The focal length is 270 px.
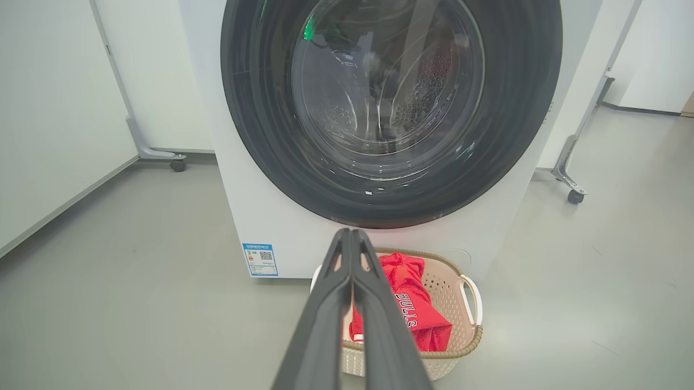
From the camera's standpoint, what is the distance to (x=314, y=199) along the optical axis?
488 millimetres

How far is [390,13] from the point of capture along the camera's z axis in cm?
37.0

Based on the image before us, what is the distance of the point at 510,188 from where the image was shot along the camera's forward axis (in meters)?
0.485

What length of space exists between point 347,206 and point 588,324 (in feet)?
2.330

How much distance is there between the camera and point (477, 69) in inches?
15.46

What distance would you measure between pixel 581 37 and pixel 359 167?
0.362 meters

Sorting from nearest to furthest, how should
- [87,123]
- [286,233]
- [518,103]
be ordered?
[518,103] → [286,233] → [87,123]

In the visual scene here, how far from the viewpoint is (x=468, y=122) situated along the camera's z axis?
432mm

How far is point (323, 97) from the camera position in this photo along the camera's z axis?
1.423 ft

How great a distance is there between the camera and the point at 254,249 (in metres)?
0.594

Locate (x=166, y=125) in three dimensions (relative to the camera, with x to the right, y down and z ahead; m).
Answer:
(-0.720, -0.324, 1.041)

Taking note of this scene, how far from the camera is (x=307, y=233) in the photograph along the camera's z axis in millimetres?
564

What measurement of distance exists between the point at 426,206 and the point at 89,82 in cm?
113.1

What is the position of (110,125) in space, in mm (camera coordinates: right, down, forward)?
(-860, -297, 934)

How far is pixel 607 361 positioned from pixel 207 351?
0.862 metres

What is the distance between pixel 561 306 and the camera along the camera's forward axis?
2.255ft

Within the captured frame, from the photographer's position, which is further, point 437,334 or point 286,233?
point 286,233

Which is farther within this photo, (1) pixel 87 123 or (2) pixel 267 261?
(1) pixel 87 123

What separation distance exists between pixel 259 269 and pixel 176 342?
20.1 centimetres

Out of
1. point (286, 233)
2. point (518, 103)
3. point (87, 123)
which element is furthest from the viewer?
point (87, 123)

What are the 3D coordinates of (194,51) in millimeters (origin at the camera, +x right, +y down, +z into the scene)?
(-223, -229, 381)

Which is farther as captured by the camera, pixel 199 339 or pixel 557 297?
pixel 557 297

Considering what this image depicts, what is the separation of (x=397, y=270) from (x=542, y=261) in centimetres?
64.4
